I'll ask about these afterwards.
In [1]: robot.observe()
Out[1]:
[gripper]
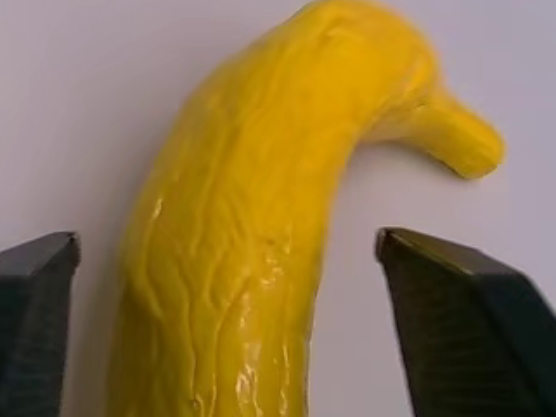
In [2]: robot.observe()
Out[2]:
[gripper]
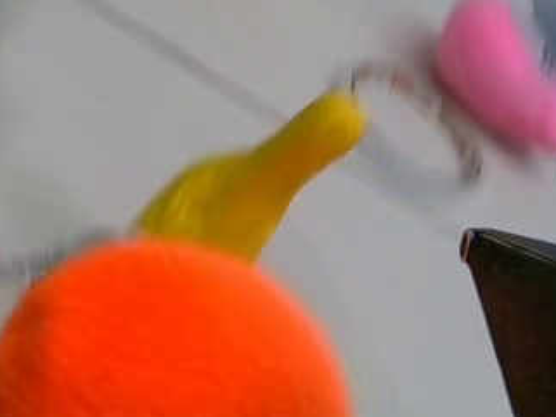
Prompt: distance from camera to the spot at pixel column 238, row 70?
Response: Close to 31.0cm.

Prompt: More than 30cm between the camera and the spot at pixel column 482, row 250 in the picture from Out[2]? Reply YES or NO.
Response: NO

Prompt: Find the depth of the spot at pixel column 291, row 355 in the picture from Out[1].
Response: Roughly 9.4cm from the viewpoint.

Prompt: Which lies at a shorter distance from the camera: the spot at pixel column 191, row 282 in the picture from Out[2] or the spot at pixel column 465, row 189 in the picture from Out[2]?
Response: The spot at pixel column 191, row 282 in the picture from Out[2] is closer to the camera.

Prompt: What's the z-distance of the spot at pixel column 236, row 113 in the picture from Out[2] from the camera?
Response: Looks like 28.9cm.

